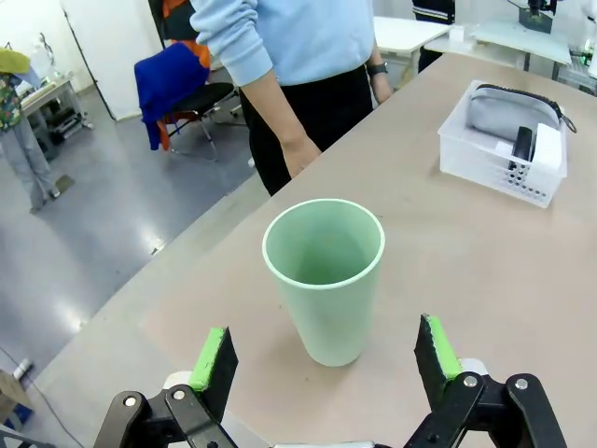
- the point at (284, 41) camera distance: 2.0ft
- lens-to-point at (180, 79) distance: 7.2ft
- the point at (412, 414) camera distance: 0.9ft
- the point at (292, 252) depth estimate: 0.9ft
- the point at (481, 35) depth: 4.7ft
